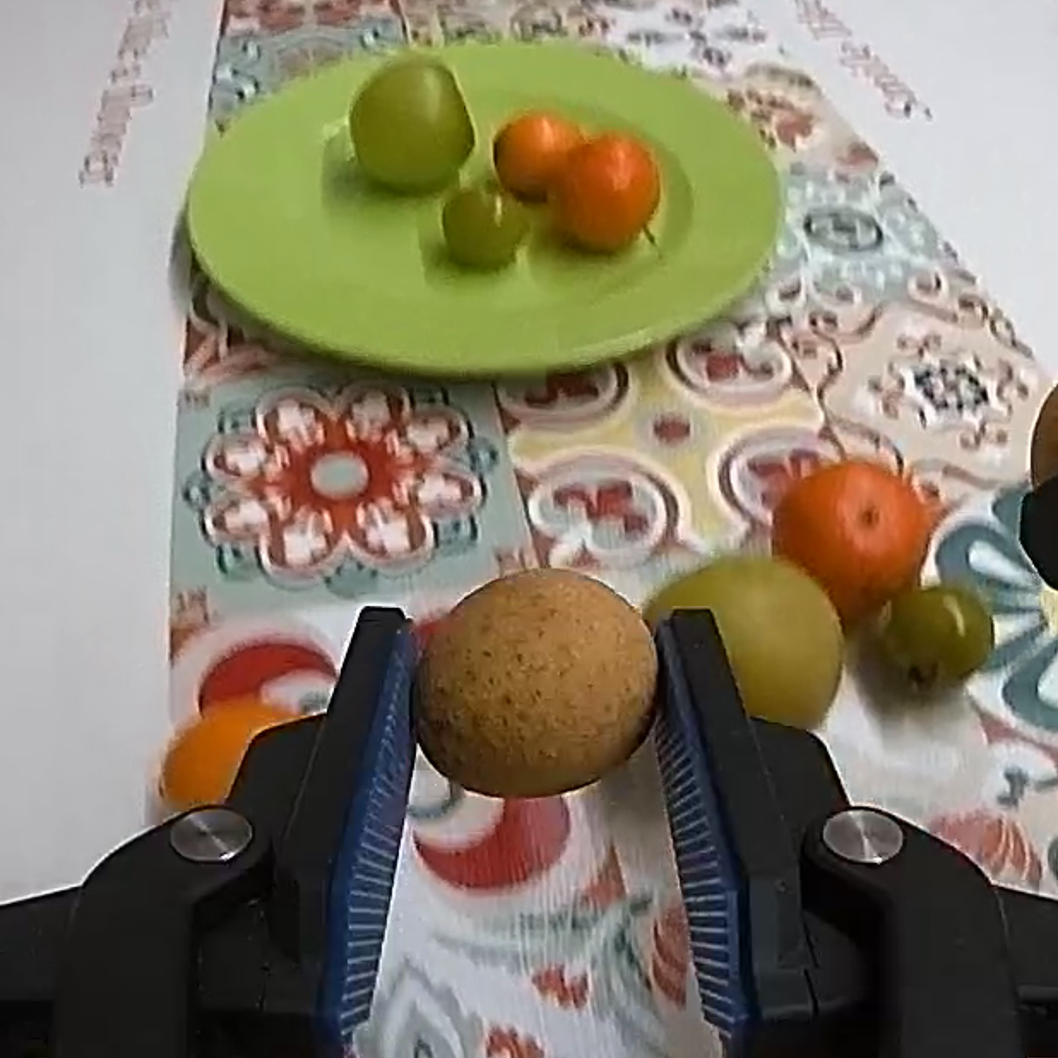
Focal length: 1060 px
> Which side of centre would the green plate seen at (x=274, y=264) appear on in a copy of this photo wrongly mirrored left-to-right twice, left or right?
left
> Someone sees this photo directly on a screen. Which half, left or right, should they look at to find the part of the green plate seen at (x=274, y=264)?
left
